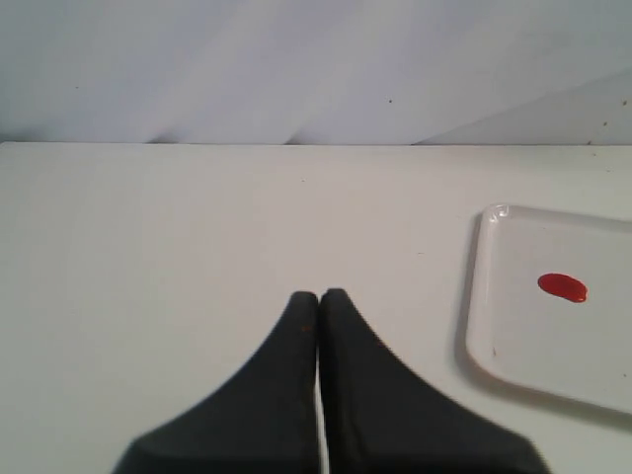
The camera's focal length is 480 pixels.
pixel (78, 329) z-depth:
404 millimeters
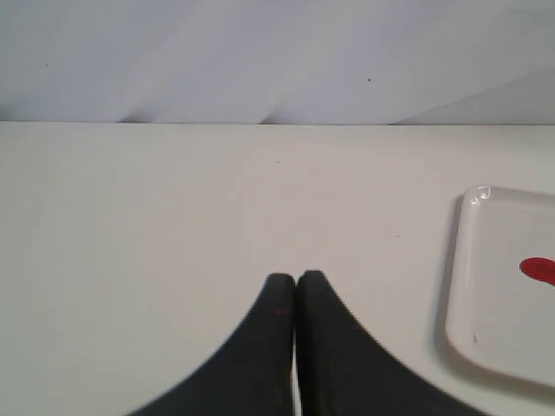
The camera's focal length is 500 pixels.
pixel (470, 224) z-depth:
490 millimeters
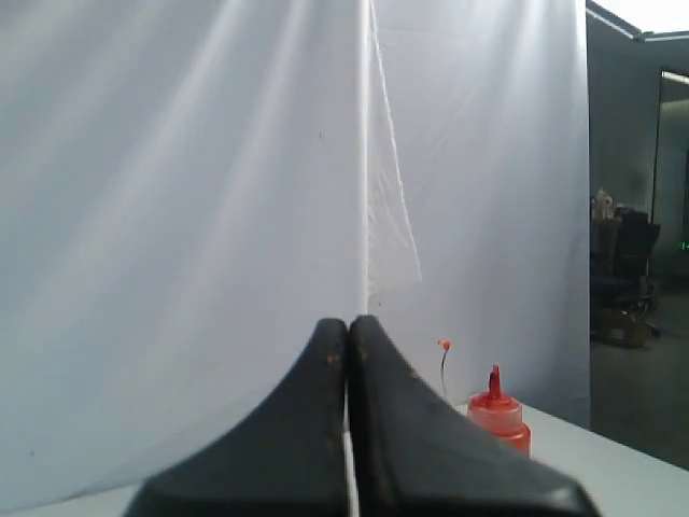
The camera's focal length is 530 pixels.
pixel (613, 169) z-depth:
2829 millimeters
